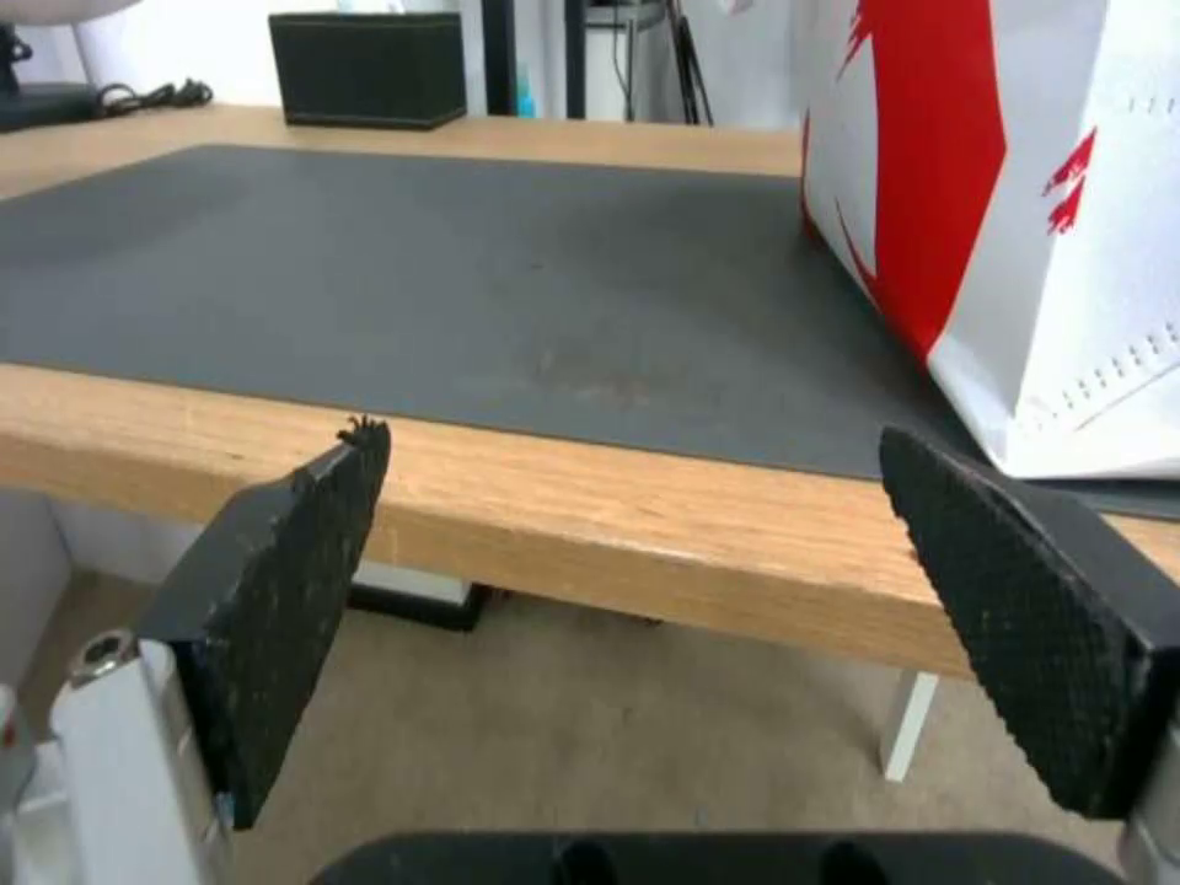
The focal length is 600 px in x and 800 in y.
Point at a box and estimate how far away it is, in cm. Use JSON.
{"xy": [366, 68], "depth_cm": 72.7}
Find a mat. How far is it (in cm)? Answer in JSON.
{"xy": [432, 282], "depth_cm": 37.6}
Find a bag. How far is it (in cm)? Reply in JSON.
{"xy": [1020, 208], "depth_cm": 20.4}
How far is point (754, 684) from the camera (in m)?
1.15
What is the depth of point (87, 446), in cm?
26.7
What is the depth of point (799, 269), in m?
0.39
